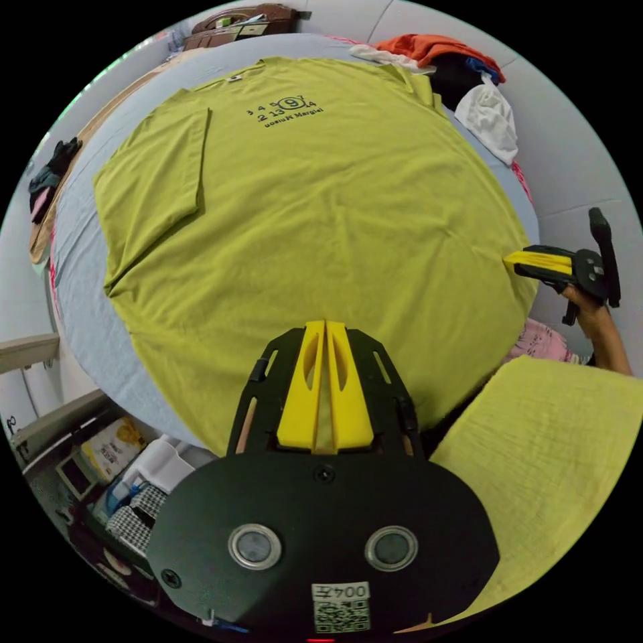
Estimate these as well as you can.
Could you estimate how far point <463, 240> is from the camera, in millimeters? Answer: 232
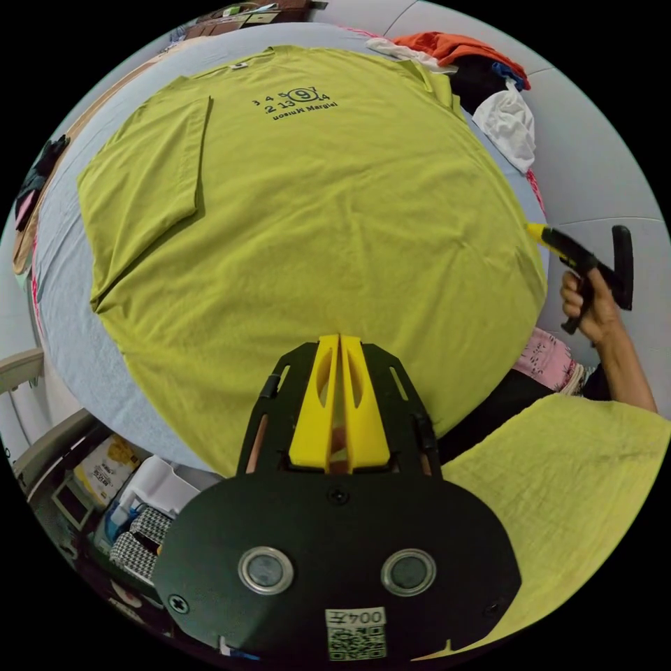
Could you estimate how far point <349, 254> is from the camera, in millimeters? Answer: 200
